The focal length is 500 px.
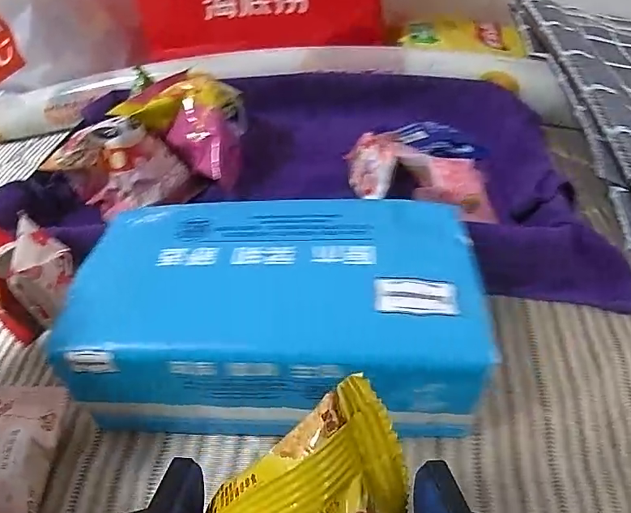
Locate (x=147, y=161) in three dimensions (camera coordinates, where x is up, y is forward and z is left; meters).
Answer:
(0.060, 0.286, 0.100)

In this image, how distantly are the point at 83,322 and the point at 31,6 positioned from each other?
38.9cm

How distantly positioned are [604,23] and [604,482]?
452 mm

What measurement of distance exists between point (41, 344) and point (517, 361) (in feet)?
0.784

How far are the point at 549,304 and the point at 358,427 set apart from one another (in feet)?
0.605

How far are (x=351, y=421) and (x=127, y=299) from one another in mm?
109

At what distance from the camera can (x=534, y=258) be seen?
0.225 meters

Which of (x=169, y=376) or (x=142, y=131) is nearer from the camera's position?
(x=169, y=376)

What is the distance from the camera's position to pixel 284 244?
182 mm

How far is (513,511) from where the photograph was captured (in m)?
0.156

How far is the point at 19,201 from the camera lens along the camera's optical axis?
28.1 cm

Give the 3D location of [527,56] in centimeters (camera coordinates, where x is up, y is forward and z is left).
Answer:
(20.3, 43.0, -20.3)

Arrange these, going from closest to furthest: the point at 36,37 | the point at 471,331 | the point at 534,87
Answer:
the point at 471,331
the point at 534,87
the point at 36,37

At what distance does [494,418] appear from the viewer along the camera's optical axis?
0.188 m

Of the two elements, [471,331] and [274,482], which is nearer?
[274,482]

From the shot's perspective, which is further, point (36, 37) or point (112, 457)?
point (36, 37)

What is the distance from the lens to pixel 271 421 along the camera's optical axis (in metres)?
0.177

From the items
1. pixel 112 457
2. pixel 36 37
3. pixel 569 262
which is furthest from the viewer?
pixel 36 37

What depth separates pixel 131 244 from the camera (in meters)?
0.191

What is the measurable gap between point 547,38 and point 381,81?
143 millimetres

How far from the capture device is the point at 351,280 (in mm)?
167

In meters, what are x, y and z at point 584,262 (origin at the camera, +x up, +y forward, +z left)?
(0.002, 0.227, -0.135)

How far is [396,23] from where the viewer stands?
1.563ft
